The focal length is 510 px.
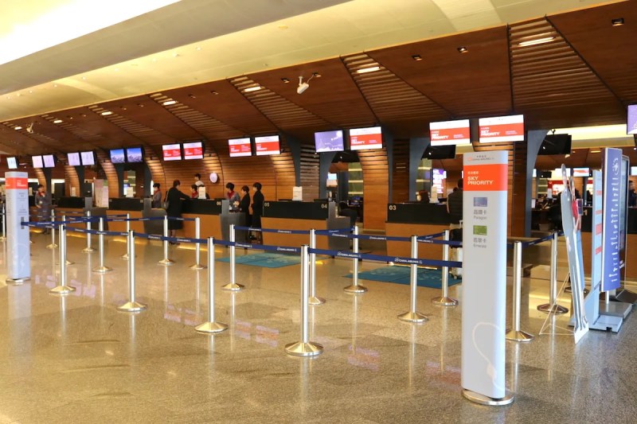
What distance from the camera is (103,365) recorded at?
3953 mm

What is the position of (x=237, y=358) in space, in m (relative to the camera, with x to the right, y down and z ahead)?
(-0.66, 1.20, 4.16)

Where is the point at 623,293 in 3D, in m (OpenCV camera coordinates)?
(3.72, 1.00, 6.21)

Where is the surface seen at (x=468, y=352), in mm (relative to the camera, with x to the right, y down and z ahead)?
(1011, 949, 3422)

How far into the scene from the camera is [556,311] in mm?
5871

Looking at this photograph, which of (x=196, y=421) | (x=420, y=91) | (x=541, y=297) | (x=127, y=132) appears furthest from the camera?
(x=127, y=132)

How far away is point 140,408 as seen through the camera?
3.19m

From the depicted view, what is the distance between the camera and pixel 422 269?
29.4 ft

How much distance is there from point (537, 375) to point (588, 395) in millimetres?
438

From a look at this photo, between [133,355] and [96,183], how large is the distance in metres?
13.1

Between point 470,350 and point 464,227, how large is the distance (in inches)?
32.4

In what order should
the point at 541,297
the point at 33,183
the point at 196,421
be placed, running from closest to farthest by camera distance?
1. the point at 196,421
2. the point at 541,297
3. the point at 33,183

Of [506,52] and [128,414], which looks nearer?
[128,414]

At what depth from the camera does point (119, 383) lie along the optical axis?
360 centimetres

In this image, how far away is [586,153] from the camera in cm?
2012

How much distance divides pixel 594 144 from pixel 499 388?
18.7 meters

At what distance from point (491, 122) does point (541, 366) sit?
7724mm

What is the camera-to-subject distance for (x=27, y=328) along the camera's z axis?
499cm

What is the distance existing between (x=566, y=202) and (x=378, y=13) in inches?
180

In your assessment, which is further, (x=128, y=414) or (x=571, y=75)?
(x=571, y=75)

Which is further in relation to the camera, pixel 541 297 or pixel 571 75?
pixel 571 75

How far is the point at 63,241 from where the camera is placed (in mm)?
6902

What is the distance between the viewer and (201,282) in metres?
7.48
